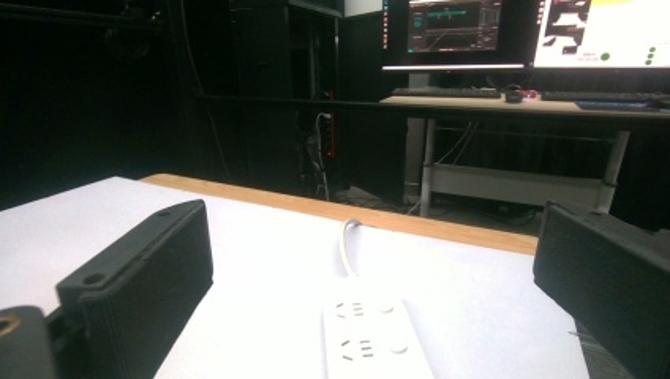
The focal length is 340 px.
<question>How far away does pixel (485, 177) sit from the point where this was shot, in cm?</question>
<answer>Estimated at 169.7 cm.</answer>
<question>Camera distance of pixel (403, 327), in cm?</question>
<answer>The depth is 26.3 cm.</answer>
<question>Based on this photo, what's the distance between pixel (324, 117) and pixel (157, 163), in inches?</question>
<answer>Straight line: 43.5 in.</answer>
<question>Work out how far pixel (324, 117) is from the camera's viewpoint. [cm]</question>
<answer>That's 225.1 cm.</answer>
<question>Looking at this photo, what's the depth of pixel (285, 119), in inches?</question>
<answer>Close to 67.7 in.</answer>
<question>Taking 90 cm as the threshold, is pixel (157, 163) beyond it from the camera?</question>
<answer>yes</answer>
